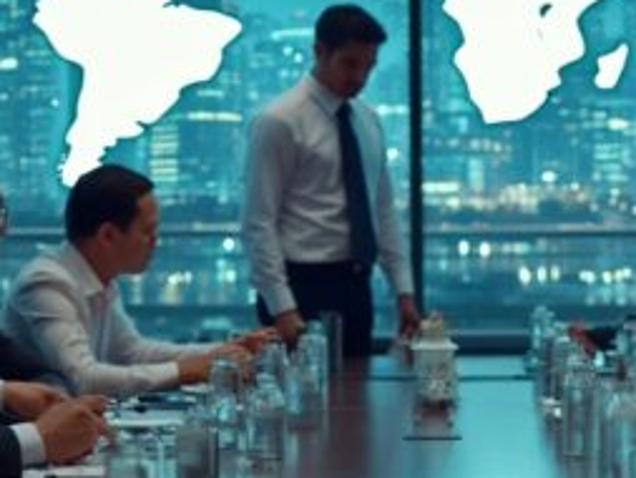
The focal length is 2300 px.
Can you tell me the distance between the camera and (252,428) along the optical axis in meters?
3.79

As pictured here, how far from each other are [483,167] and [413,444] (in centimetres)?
426

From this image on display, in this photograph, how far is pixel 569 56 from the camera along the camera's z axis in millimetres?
8150

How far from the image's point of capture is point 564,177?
820 cm

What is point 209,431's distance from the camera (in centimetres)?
332

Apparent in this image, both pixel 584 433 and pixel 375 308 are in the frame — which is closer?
pixel 584 433

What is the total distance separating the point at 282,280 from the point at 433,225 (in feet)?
5.37

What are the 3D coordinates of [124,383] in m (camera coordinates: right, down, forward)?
(-0.42, 0.32, 5.08)

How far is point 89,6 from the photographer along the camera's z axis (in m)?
8.17

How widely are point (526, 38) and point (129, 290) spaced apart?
65.6 inches

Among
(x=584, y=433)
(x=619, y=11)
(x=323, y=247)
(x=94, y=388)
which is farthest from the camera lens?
(x=619, y=11)

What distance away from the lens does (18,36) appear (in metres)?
8.19

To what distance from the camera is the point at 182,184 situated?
8.22 metres

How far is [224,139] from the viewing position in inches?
325

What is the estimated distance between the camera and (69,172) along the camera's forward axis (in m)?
8.19

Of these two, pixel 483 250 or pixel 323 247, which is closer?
pixel 323 247

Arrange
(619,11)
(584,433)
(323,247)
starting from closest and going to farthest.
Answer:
(584,433) → (323,247) → (619,11)

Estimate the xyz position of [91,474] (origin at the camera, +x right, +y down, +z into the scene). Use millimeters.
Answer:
(-332, 345, 3400)

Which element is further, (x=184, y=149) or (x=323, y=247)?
(x=184, y=149)

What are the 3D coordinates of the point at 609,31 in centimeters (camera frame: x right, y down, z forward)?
(103, -74, 812)

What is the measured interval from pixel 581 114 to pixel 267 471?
4.79 metres

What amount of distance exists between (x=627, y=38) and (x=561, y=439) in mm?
4266

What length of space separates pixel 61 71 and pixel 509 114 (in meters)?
1.60
